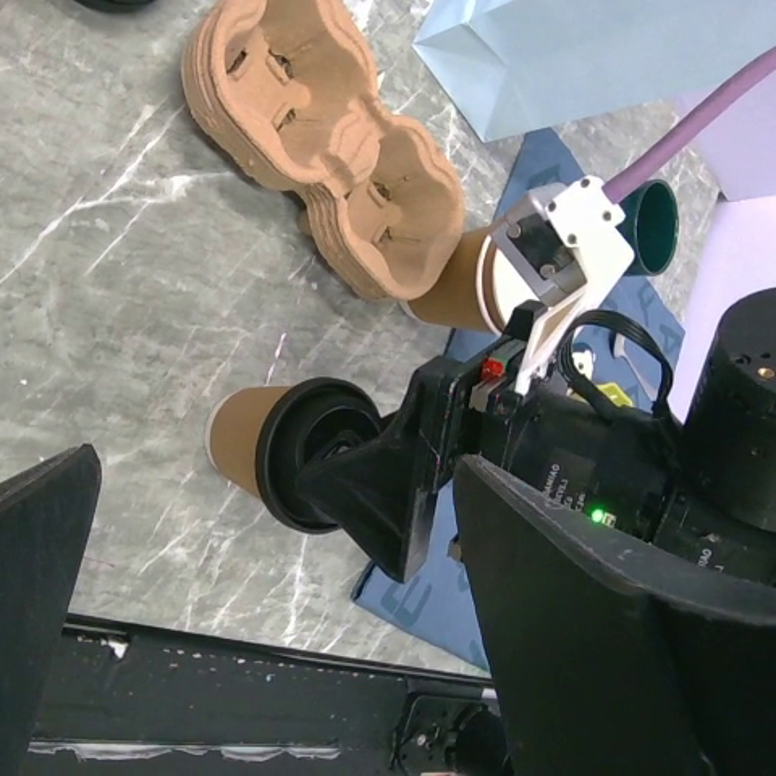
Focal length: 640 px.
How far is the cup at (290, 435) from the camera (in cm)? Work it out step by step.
Physical size ~ 7.1 cm
Edges: (261, 498), (316, 379)
Size in pixels = sqrt((316 - 261)**2 + (498 - 379)**2) = 131 px
Depth = focal length * physical size / size in pixels = 640 * 7.1 / 131 = 34.7 cm
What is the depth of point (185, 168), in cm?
38.9
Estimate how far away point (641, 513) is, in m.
0.23
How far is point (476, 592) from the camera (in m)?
0.13
